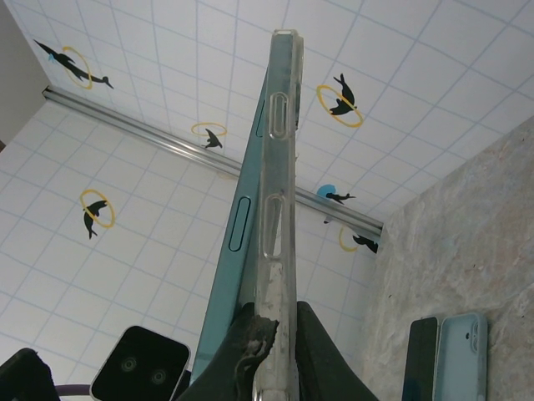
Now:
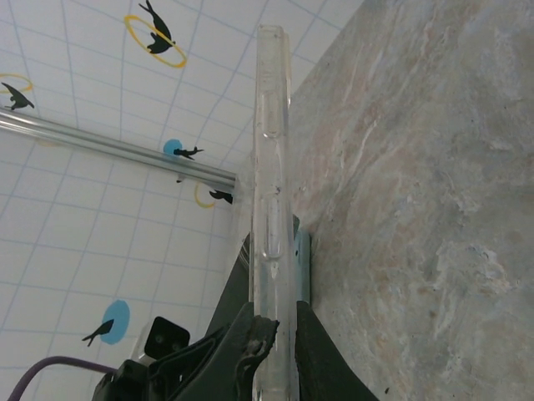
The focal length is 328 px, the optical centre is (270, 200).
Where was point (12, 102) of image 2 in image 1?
[208, 142]
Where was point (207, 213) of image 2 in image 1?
[348, 257]
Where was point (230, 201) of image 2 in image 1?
[374, 249]
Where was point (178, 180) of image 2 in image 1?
[325, 221]
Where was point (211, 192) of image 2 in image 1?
[354, 237]
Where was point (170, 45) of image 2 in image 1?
[351, 109]
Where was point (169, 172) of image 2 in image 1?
[318, 212]
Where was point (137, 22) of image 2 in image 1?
[327, 91]
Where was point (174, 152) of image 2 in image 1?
[327, 195]
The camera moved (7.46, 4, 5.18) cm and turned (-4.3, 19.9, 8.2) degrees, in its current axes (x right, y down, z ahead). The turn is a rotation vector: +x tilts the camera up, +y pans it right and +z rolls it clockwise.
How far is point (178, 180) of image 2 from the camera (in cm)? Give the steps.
In image 1: (325, 221)
Lens distortion: small
Without the rotation = (325, 221) rotated by (4.3, -19.9, -8.2) degrees = (211, 196)
Disparity in x = 211 - 178 = 33 px
Pixels from centre = 211 - 270 = -59 px
Depth = (focal length * move right - pixels from centre * move ahead) / disparity = (328 * 7.46 - (-59) * 5.18) / 33 = (2446.88 - (-305.62)) / 33 = 2752.5 / 33 = 83.4 cm
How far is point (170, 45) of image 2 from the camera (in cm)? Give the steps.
In image 1: (351, 109)
Lens distortion: small
Without the rotation = (351, 109) rotated by (4.3, -19.9, -8.2) degrees = (221, 81)
Disparity in x = 221 - 170 = 51 px
Pixels from centre = 221 - 270 = -49 px
Depth = (focal length * move right - pixels from centre * move ahead) / disparity = (328 * 7.46 - (-49) * 5.18) / 51 = (2446.88 - (-253.82)) / 51 = 2700.7 / 51 = 53.0 cm
